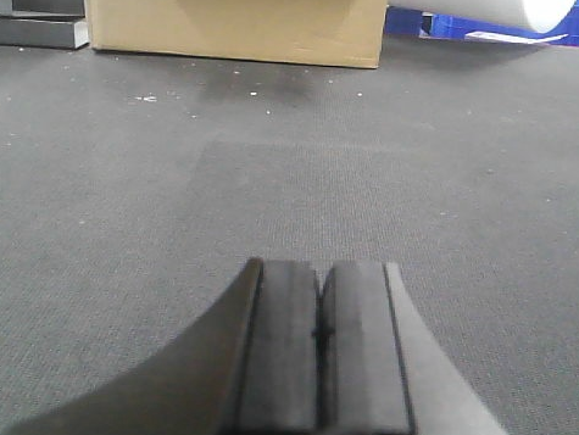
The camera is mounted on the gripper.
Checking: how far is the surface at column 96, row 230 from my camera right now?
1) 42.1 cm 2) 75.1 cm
1
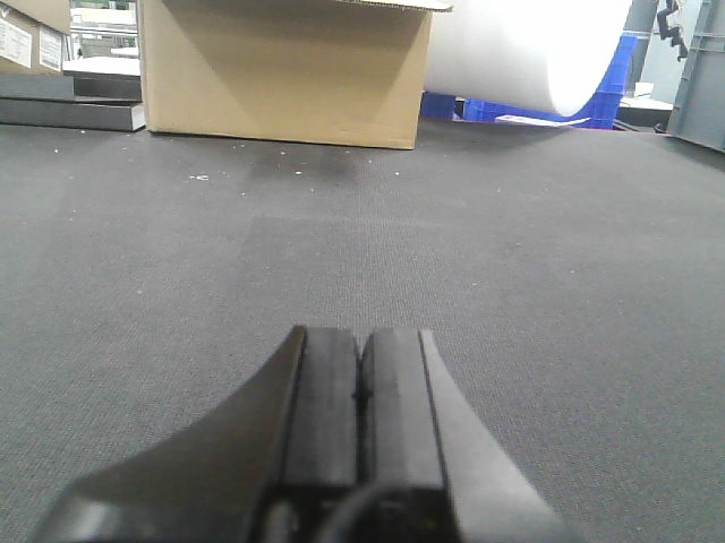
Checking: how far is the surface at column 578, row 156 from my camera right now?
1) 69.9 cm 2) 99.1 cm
2
